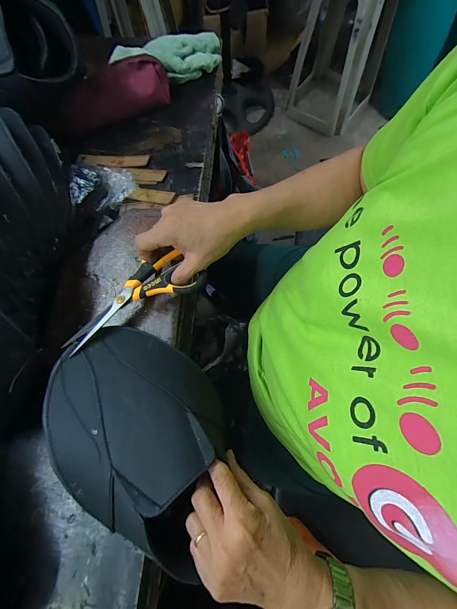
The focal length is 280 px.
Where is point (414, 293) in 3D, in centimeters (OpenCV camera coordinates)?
(11.5, -0.7, 17.0)

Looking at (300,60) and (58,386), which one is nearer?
(58,386)

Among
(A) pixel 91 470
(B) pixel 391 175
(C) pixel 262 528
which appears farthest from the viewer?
(A) pixel 91 470

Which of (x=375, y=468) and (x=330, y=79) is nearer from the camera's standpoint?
(x=375, y=468)

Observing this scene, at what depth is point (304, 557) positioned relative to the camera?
23.6 cm

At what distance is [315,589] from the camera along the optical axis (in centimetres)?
22.7

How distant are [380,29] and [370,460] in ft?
4.945

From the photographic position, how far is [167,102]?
51.5 cm

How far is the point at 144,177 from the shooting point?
18.26 inches

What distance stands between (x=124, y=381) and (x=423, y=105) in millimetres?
348

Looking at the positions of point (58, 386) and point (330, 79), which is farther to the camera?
point (330, 79)

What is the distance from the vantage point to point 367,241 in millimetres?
207

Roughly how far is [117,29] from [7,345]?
8.624 feet

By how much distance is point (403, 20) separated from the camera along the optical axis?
3.723ft

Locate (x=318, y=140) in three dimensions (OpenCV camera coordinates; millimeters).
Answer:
(460, -840, 1416)

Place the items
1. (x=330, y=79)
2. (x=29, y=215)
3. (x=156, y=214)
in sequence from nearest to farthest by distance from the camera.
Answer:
1. (x=29, y=215)
2. (x=156, y=214)
3. (x=330, y=79)

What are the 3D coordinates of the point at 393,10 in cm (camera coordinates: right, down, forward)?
(61.0, -108.6, 102.2)

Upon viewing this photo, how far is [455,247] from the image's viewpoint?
0.153 m

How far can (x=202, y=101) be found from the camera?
51.4cm

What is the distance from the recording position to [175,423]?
282mm

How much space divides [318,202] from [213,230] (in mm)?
139

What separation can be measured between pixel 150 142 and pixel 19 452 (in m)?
0.506

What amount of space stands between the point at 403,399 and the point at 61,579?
390 millimetres
